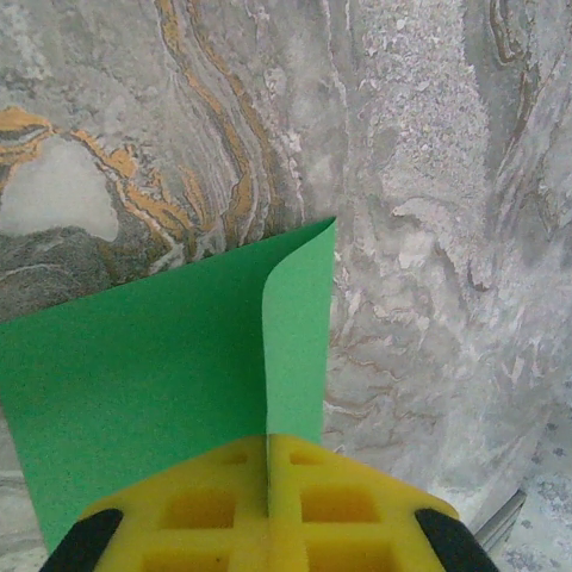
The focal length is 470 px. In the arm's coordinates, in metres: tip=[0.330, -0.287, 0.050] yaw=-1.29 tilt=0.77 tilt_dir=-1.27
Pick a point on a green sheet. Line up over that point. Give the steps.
Green sheet: pixel (138, 375)
Spot straight below the gripper: (178, 394)
Error right in the picture ≈ -0.009 m
Error up in the picture ≈ 0.010 m
Picture right, in the arm's axes = (cos(yaw), sin(yaw)) = (cos(-1.29), sin(-1.29)) = (0.277, -0.961)
Picture up, in the arm's axes = (-sin(yaw), cos(yaw)) = (0.961, 0.277)
Move = error right * picture right + error up * picture up = -0.009 * (0.277, -0.961) + 0.010 * (0.961, 0.277) = (0.007, 0.011) m
Goal = tip + move = (0.330, -0.287) + (0.007, 0.011) = (0.337, -0.276) m
Length of the move = sqrt(0.007^2 + 0.011^2) = 0.013 m
Lined up already (within 0.02 m)? 0.013 < 0.02, so yes
